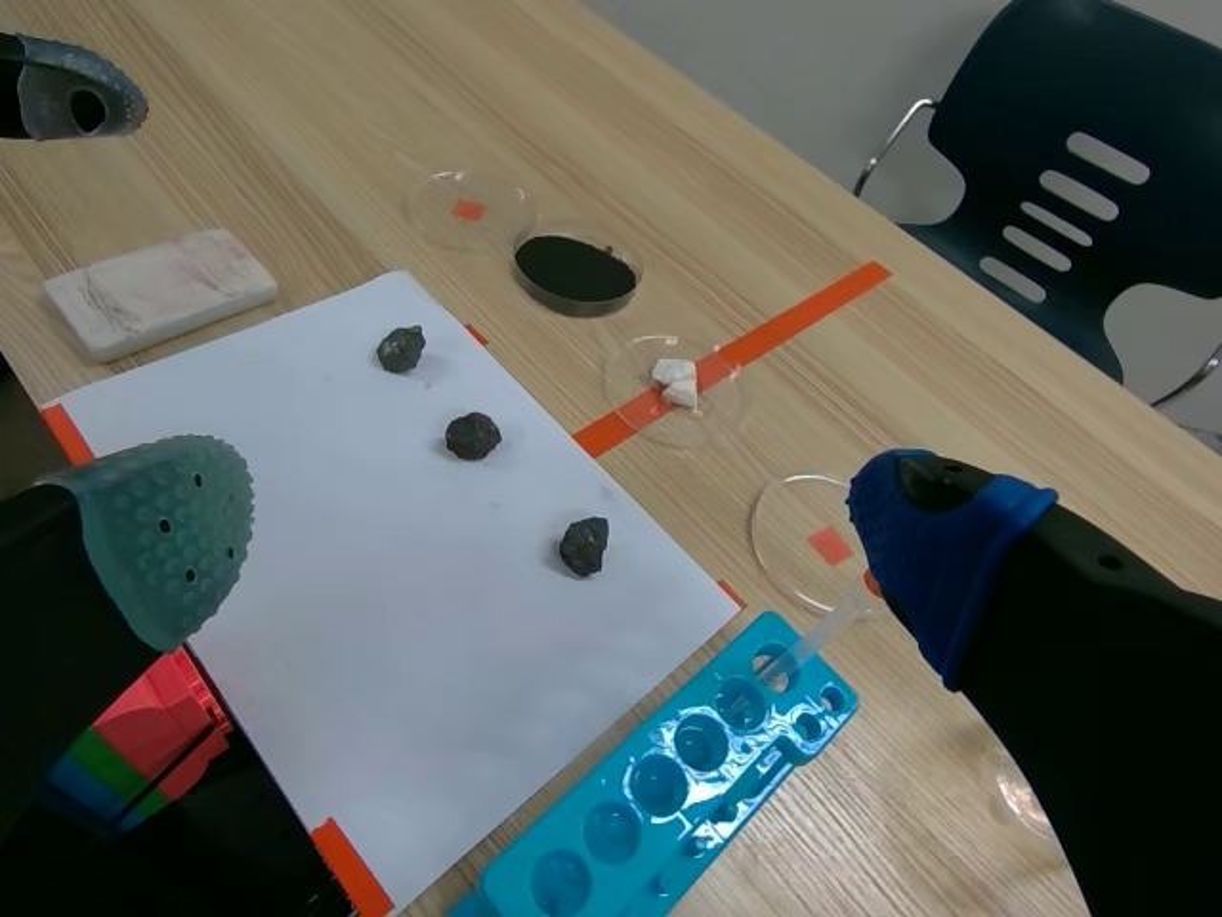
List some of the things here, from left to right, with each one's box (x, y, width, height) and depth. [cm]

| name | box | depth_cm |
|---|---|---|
| white paper sheet | [61, 273, 676, 634] | 35.2 |
| dark rock | [376, 327, 50, 46] | 41.6 |
| clear petri dish | [409, 170, 128, 84] | 52.8 |
| dark rock | [445, 413, 57, 47] | 39.1 |
| clear petri dish | [512, 220, 131, 97] | 50.7 |
| dish of black powder | [514, 235, 124, 76] | 50.1 |
| dark rock | [559, 518, 50, 59] | 36.7 |
| clear petri dish | [603, 334, 142, 117] | 45.6 |
| white stone piece | [651, 359, 46, 27] | 45.7 |
| white stone piece | [663, 378, 36, 31] | 44.9 |
| clear petri dish | [750, 474, 130, 141] | 41.7 |
| black chair | [853, 0, 369, 382] | 99.2 |
| clear petri dish | [981, 737, 75, 107] | 35.1 |

